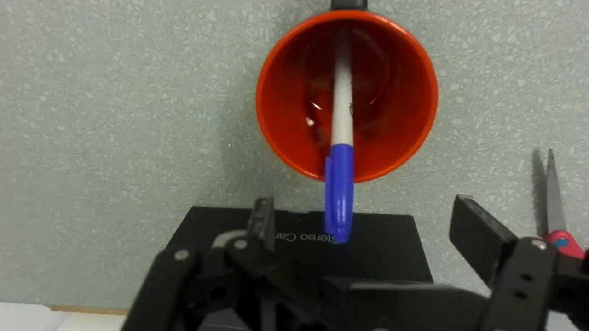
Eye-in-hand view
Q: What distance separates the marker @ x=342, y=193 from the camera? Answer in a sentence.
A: Measured from the camera, the marker @ x=342, y=193 is 16.9 cm away.
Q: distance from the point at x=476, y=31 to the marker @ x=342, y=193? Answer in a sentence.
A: Measured point to point, the point at x=476, y=31 and the marker @ x=342, y=193 are 14.6 cm apart.
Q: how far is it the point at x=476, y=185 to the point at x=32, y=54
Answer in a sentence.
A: Between the point at x=476, y=185 and the point at x=32, y=54, the distance is 36.5 cm.
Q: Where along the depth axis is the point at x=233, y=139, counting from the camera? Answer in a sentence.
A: The point at x=233, y=139 is at a depth of 28.0 cm.
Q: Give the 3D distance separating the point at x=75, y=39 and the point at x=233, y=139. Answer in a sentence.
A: The real-world distance between the point at x=75, y=39 and the point at x=233, y=139 is approximately 13.8 cm.
